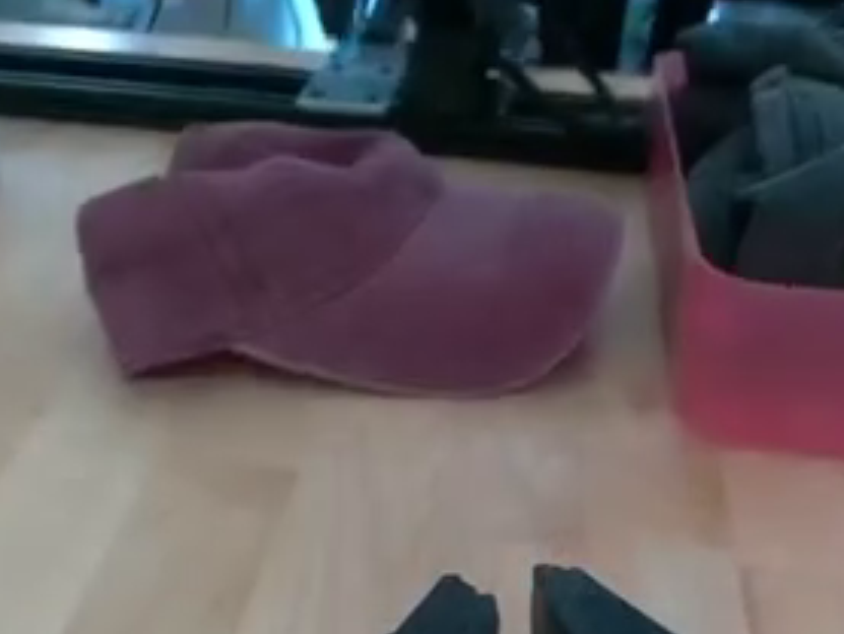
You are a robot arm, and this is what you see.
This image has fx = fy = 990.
> Give a pixel on a maroon hat, and its distance along the optical axis in millimetres.
339,260, 361 millimetres
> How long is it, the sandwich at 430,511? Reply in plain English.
There isn't a sandwich in this view.
